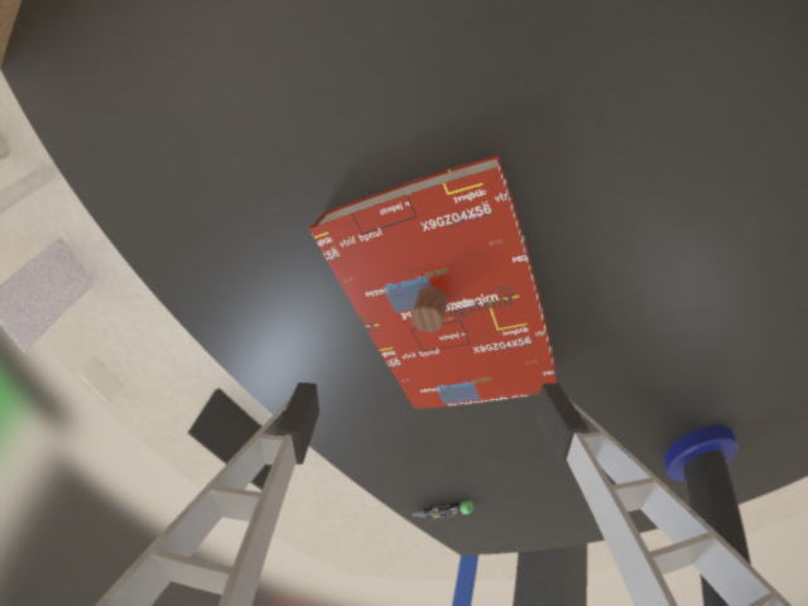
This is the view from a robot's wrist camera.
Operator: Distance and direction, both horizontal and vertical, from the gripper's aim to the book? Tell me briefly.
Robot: 21 mm to the right and 22 mm up, roughly.
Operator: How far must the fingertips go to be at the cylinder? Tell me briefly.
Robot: About 108 mm from the cylinder.
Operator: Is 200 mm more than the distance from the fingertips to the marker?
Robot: no
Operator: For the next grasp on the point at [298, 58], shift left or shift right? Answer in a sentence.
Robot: I'd say left.
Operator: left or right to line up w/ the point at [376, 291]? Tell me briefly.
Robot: My answer: left.
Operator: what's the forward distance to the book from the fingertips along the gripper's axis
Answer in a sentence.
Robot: The book is 119 mm ahead.
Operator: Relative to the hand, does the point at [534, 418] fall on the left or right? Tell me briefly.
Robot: Right, that's it.
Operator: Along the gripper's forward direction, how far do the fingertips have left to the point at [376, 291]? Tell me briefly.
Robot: 139 mm.
